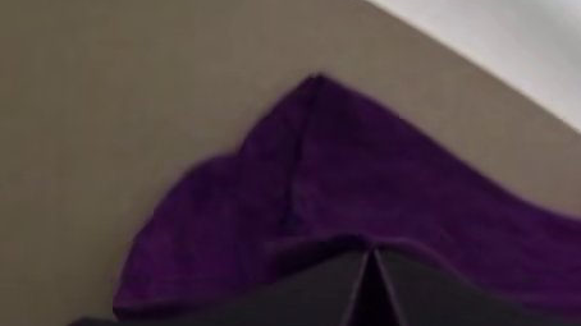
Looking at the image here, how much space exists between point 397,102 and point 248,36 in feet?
0.556

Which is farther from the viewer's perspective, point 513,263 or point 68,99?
point 513,263

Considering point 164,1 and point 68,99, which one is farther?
point 164,1

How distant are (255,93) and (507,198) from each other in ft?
0.909

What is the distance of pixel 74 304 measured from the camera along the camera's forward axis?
25.2 cm

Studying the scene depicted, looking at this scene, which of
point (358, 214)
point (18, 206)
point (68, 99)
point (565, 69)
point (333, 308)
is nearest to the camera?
point (333, 308)

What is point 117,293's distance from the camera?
0.851 feet

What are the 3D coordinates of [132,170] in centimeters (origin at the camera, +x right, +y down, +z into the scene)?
(-11.6, 0.6, 30.8)

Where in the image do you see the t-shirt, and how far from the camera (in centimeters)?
[424,188], 39.6 centimeters

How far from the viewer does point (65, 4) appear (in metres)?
0.334

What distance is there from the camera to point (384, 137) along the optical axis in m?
0.400

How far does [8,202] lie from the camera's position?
0.258 m

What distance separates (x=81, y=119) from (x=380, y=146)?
0.259 meters

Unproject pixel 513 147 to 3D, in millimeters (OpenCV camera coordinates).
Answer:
(285, -18, 515)

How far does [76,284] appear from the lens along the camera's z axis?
0.258 meters

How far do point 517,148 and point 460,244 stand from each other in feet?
0.686

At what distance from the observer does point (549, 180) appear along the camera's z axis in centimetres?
52.2

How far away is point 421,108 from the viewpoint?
18.34 inches
